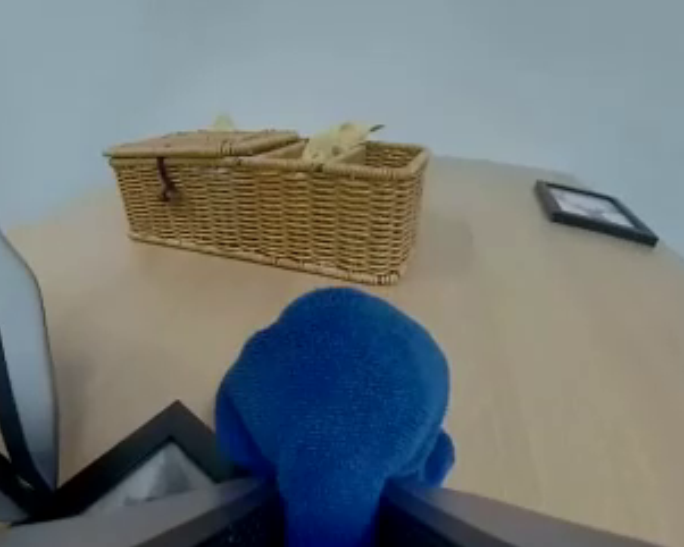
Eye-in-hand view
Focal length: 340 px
- point (380, 107) z-depth: 77.6 centimetres
- point (435, 400) observed depth: 9.5 centimetres
- the cloth at pixel (335, 427) distance from lens: 8.7 centimetres
- camera depth of point (612, 51): 59.8 centimetres
- closer one (point (307, 309), point (503, 416)): point (307, 309)
- point (380, 107) → the cloth at pixel (335, 427) length: 81.9 centimetres
- farther from viewpoint point (92, 325) vs point (62, 230): point (62, 230)
